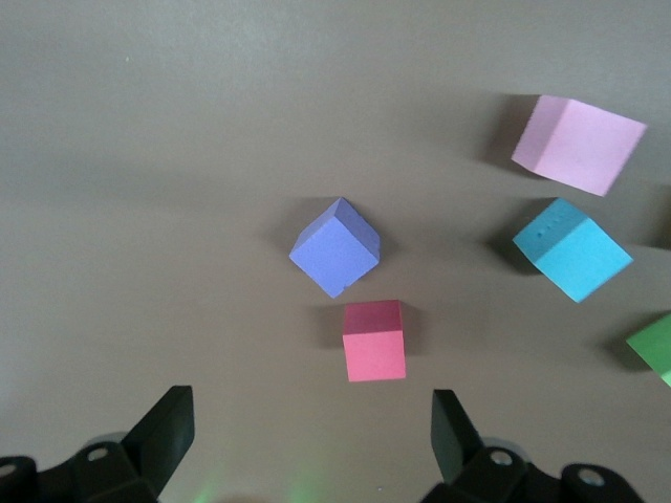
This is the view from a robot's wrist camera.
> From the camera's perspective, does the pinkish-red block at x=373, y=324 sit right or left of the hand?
right
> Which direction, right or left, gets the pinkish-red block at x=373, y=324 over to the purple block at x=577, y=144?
right
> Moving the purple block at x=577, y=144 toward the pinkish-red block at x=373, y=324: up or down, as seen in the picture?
down
